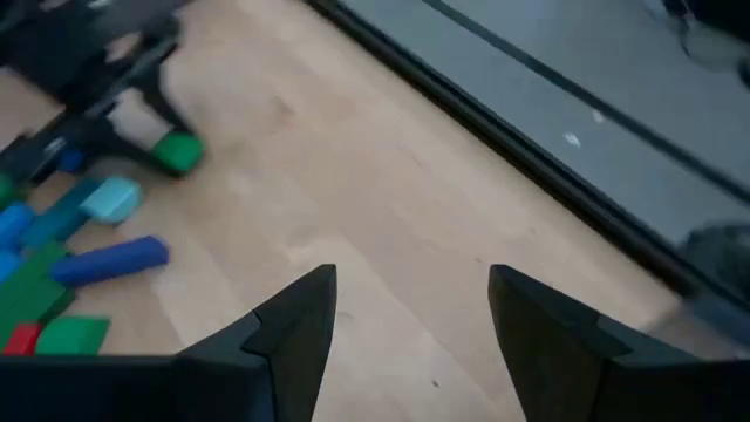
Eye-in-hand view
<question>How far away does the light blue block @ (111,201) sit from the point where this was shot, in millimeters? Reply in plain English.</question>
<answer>The camera is separated from the light blue block @ (111,201) by 311 mm.</answer>
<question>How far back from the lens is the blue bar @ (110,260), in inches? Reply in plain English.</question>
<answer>The blue bar @ (110,260) appears at a camera distance of 11 in.</answer>
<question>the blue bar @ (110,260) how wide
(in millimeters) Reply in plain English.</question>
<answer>The physical width of the blue bar @ (110,260) comes out to 23 mm.</answer>
